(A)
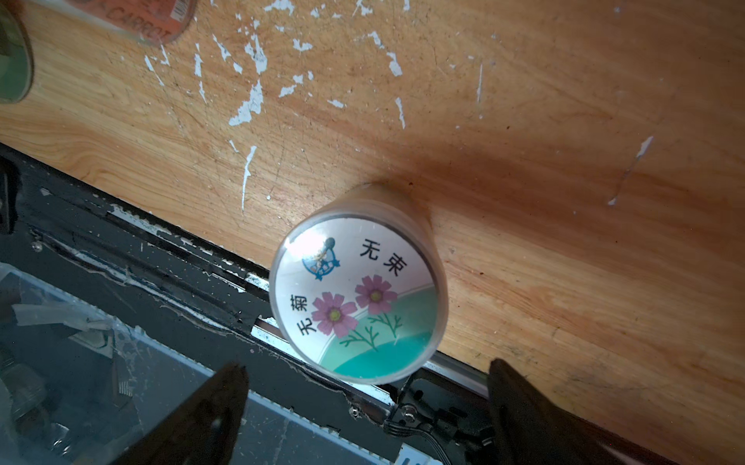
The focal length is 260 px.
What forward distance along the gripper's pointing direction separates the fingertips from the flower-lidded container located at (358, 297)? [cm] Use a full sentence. Along the gripper's pointing direction, the flower-lidded container located at (358, 297) lies ahead of the fingertips by 3.0 centimetres.
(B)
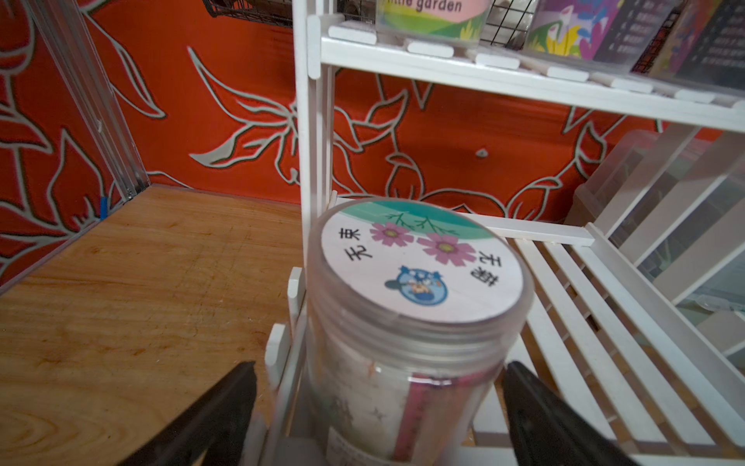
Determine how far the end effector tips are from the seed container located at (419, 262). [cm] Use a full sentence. The gap from the gripper tips to the seed container located at (419, 262) is around 4.1 centimetres.
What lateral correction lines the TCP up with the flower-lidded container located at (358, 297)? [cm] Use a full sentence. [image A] Seen from the wrist camera, the flower-lidded container located at (358, 297) is offset from the fingertips by 0.4 centimetres to the left.
